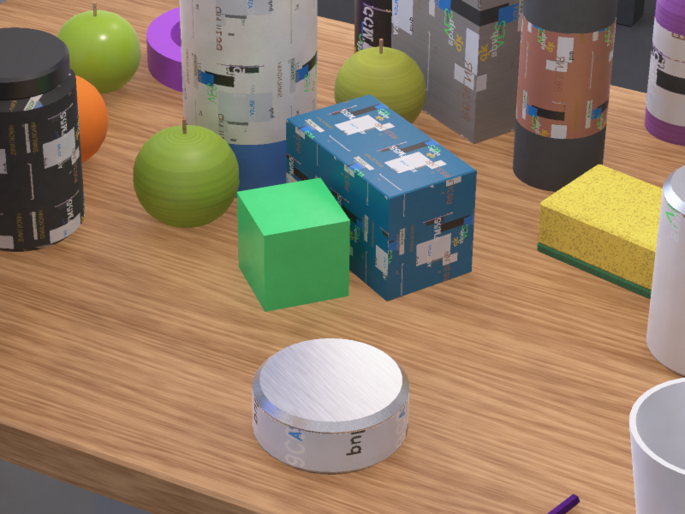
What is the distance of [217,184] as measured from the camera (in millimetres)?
1253

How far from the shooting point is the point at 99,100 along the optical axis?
1.331 meters

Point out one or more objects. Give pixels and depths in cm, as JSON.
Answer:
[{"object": "sponge", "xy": [604, 227], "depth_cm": 122.1}, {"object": "can", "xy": [330, 406], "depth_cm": 106.6}]

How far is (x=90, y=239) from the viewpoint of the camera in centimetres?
127.2

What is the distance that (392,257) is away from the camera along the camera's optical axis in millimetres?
1199

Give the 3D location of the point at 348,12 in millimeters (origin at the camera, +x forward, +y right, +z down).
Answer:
(3104, 10, -376)

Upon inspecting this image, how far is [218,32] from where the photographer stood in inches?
49.50

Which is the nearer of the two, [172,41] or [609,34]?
[609,34]

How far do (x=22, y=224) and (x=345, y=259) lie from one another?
0.203 metres

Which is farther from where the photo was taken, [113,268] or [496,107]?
[496,107]

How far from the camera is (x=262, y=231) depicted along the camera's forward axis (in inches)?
46.44

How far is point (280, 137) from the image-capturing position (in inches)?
51.13

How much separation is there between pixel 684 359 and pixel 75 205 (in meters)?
0.391

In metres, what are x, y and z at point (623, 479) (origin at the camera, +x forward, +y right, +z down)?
(1.073, 0.150, 0.118)

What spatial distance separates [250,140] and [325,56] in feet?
0.716

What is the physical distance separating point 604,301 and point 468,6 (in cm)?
23.8

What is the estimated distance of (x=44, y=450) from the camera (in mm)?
1106
